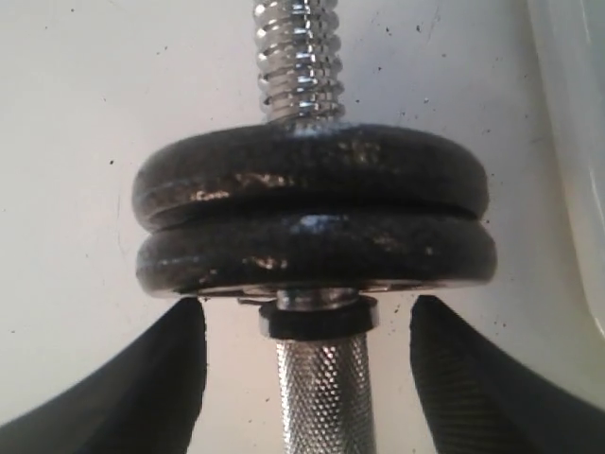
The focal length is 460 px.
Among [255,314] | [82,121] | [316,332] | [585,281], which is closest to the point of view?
[316,332]

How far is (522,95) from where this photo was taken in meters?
0.159

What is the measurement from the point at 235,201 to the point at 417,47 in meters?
0.116

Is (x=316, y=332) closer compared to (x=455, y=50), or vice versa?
(x=316, y=332)

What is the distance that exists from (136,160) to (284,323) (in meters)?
0.128

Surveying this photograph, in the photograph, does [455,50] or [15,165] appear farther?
[15,165]

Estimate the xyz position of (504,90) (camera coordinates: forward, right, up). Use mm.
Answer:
(161, 70, 40)

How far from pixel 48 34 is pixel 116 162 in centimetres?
7.0

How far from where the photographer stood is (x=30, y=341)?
208mm

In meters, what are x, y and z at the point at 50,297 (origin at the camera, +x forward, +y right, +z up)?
(0.207, -0.110, -0.040)

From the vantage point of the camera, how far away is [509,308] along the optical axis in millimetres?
156

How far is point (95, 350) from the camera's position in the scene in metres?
0.201

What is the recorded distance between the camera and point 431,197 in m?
0.086

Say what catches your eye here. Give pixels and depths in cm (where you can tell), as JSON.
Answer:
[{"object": "dumbbell bar", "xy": [326, 402], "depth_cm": 10.2}, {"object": "black plate", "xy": [378, 165]}]

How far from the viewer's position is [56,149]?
8.31 inches

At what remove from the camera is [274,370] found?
174mm

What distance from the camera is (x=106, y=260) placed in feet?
0.663

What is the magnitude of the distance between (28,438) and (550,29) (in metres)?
0.180
